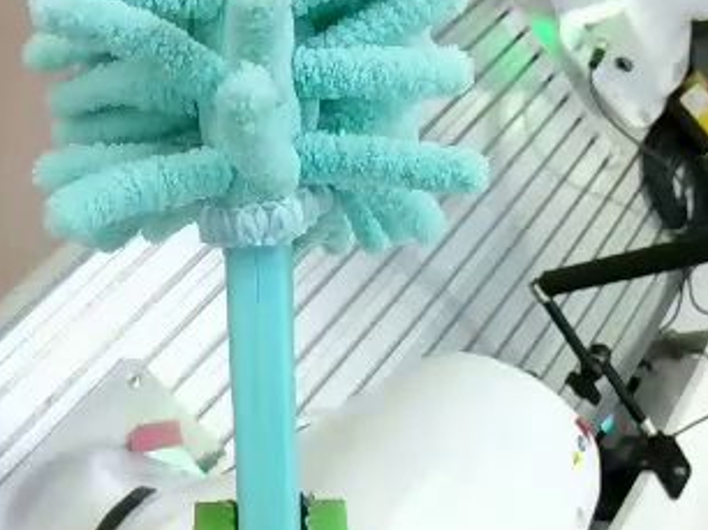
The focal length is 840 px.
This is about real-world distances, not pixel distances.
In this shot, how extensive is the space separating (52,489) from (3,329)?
121 millimetres

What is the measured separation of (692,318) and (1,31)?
31.62 inches

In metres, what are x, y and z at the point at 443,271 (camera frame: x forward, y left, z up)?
(0.800, -0.085, -0.006)

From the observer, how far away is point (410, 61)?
113 millimetres

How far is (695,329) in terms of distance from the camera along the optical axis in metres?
0.921

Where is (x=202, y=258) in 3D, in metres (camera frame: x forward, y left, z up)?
(0.659, 0.119, 0.006)

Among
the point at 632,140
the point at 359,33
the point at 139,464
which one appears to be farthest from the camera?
the point at 632,140

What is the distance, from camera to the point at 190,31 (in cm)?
10.6

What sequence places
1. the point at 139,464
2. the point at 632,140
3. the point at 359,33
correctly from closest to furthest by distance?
the point at 359,33, the point at 139,464, the point at 632,140

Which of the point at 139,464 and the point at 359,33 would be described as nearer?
the point at 359,33

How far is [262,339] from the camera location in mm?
120

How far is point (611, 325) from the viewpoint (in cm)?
92.6

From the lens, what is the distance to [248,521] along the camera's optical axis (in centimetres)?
12.3

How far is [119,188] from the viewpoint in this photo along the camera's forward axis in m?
0.106

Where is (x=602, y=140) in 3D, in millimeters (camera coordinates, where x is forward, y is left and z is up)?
(973, -297, 152)

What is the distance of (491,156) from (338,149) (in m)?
0.772

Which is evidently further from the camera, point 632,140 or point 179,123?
point 632,140

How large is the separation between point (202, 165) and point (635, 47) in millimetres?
913

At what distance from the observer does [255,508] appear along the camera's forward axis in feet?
0.402

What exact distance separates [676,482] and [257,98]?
80.8 cm

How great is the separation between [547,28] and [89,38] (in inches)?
35.90

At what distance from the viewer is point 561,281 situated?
2.309 ft
